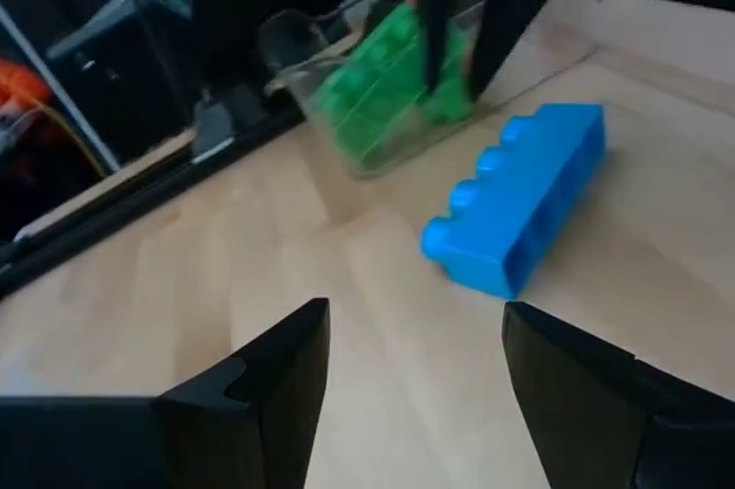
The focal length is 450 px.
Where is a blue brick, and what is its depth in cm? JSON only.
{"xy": [510, 206], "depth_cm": 23.2}
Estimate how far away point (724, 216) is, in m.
0.215
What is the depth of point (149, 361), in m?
0.320
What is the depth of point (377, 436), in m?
0.211
